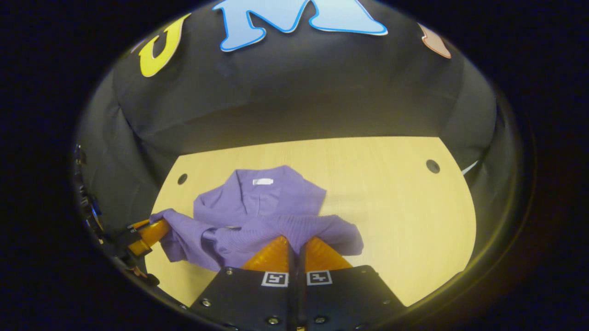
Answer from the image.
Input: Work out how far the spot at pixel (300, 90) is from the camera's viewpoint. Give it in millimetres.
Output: 314mm
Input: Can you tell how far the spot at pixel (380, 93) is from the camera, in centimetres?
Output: 28cm
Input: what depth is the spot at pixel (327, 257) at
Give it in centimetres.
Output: 9cm
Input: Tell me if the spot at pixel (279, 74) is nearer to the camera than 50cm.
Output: Yes
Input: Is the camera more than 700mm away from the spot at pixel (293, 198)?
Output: No
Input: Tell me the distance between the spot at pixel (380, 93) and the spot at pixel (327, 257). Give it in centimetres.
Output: 40cm
